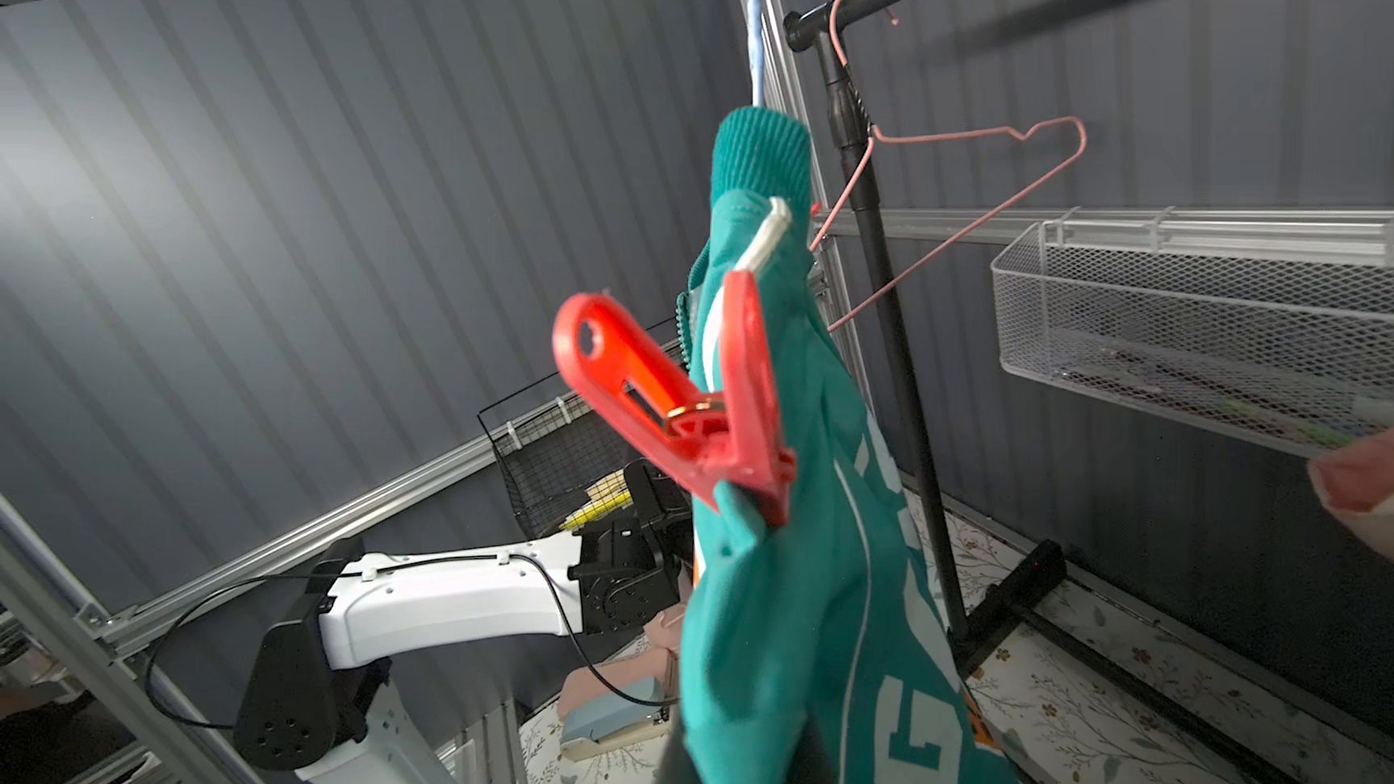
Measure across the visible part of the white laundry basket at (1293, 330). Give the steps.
Real size ≈ 17.3 cm
Edges: (1270, 210), (1270, 445)
Size in pixels = 445 - 210 = 235 px
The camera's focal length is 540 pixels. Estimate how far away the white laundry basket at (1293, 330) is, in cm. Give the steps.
Distance from the camera = focal length * real size / size in pixels = 540 * 17.3 / 235 = 39.8 cm
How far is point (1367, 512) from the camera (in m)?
0.23
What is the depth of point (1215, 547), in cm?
59.0
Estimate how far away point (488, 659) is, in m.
0.80
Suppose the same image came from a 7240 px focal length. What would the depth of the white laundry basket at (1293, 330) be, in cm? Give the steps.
Distance from the camera = focal length * real size / size in pixels = 7240 * 17.3 / 235 = 533.0 cm
